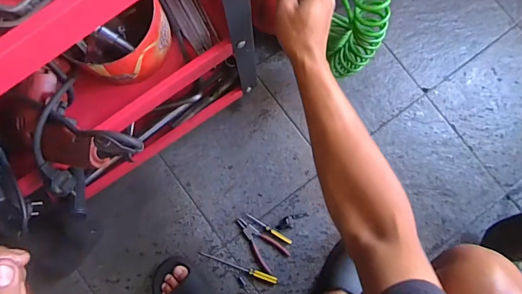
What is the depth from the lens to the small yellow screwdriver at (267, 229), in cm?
78.3
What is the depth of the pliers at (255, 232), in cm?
79.1
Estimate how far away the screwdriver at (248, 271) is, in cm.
78.0
